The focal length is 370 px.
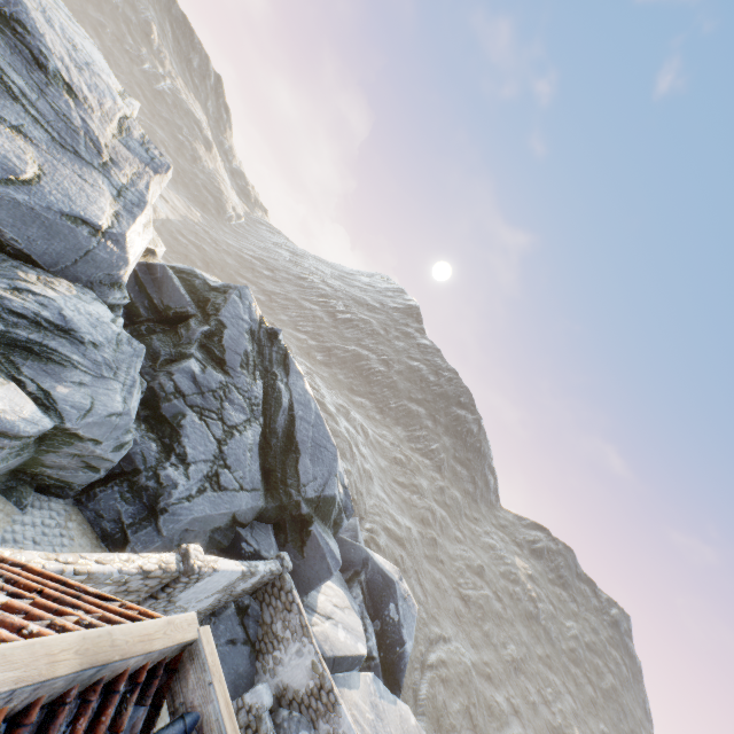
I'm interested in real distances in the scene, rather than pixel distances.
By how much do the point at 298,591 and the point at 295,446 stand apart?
6.08m

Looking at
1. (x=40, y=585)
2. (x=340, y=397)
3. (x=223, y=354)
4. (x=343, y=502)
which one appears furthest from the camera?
(x=340, y=397)

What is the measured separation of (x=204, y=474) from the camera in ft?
41.4

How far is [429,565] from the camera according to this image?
51.3m

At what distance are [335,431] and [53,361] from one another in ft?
119

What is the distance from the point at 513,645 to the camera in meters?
54.6

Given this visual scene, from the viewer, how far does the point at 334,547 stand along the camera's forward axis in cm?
1738

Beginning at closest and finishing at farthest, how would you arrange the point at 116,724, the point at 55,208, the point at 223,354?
the point at 116,724, the point at 55,208, the point at 223,354

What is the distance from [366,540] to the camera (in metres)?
36.8

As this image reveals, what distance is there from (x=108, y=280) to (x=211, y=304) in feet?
17.4

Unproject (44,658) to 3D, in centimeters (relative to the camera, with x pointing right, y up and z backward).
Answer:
(-155, -140, -176)

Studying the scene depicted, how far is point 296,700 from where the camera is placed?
1198cm

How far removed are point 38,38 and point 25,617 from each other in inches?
654

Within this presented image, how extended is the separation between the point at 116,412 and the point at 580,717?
83000 mm

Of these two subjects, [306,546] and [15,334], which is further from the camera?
[306,546]

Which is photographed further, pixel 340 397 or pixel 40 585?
pixel 340 397

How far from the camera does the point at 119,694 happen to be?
230cm

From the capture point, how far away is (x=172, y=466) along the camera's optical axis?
12.0 metres

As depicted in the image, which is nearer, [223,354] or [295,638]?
[295,638]

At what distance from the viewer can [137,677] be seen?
2371 millimetres

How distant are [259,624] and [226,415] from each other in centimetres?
756

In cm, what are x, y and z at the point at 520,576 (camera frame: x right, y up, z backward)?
(3092, -4227, -7412)

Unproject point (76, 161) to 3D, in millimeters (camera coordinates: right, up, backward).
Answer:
(-9265, 6560, -11695)
